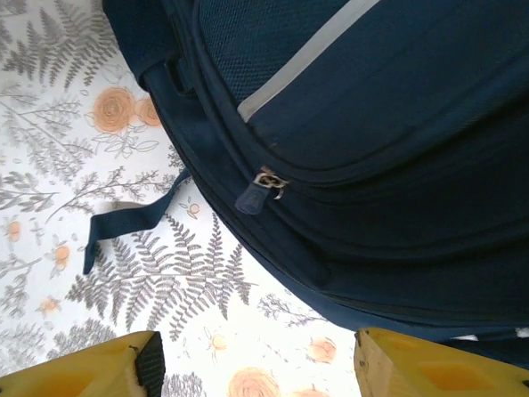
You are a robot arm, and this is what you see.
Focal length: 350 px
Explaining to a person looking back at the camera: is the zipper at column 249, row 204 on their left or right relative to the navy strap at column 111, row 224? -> Left
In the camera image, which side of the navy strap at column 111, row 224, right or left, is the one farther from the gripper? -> Left
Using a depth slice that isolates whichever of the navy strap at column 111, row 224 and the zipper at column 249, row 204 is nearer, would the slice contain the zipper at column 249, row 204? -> Yes
